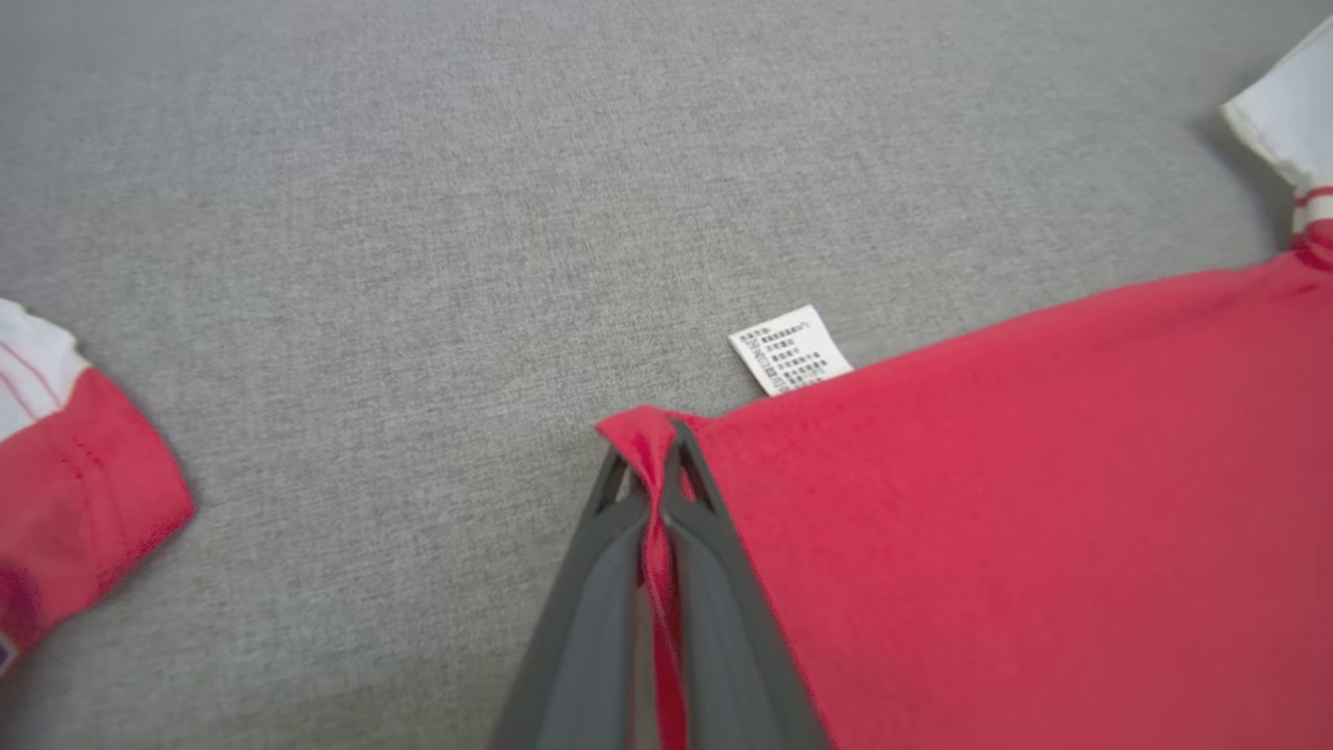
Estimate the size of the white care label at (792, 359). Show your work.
True size: about 2.0 cm
Opposite edges: (777, 317), (802, 385)
Apparent size = sqrt((802 - 777)^2 + (385 - 317)^2) = 72 px
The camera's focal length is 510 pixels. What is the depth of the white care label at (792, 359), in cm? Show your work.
Distance from the camera = focal length * true size / apparent size = 510 * 2.0 / 72 = 14.2 cm
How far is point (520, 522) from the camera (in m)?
0.113
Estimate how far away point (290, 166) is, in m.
0.139
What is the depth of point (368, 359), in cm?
12.1
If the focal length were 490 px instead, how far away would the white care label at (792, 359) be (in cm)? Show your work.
Distance from the camera = focal length * true size / apparent size = 490 * 2.0 / 72 = 13.6 cm
